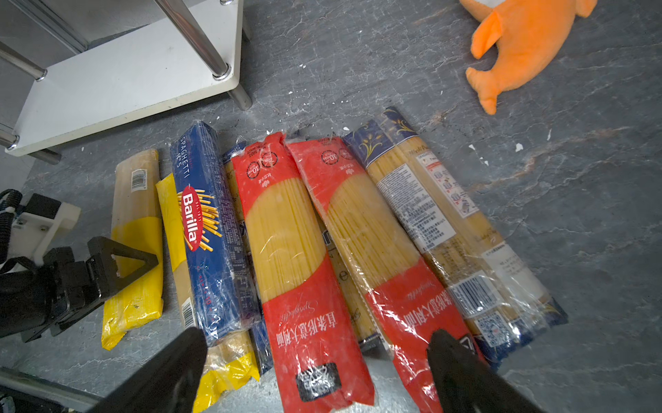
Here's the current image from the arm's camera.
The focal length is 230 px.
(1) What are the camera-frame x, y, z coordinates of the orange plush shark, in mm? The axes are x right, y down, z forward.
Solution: 233, -186, 257
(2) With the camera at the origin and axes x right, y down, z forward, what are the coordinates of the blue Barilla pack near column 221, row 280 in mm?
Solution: -98, 72, 241
